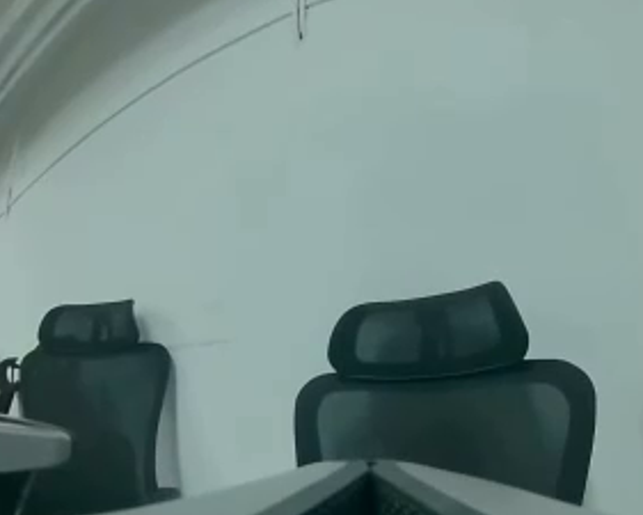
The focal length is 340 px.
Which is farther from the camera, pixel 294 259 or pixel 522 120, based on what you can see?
pixel 294 259

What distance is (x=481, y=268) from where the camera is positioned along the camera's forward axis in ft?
2.171

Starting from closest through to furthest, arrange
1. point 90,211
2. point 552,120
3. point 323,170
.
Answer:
point 552,120 < point 323,170 < point 90,211

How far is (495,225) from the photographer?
66.6 cm

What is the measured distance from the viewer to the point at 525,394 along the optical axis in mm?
430

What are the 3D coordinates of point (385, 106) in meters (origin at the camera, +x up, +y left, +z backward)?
(0.388, -0.154, -0.847)

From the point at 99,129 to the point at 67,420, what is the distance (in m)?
1.284

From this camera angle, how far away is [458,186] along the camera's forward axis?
28.32 inches

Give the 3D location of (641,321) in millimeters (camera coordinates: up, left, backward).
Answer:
(-109, -614, -488)

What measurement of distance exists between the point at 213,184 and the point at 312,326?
1.807 ft

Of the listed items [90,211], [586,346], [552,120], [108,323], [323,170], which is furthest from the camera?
[90,211]

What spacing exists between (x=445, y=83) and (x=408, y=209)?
0.343 metres

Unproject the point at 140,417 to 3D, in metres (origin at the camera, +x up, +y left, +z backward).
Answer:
(-0.441, 0.533, -0.896)

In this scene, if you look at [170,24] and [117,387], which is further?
[170,24]

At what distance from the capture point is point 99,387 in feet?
3.074

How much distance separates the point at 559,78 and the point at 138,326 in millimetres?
1402

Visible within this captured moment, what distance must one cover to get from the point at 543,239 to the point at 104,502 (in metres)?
1.302

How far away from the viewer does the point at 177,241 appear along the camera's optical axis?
42.83 inches

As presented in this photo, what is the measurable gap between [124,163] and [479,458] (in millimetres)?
1533

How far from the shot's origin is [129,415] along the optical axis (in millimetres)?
897

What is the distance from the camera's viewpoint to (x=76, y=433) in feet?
2.876

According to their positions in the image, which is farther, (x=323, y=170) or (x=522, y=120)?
(x=323, y=170)

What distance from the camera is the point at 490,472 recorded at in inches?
15.75
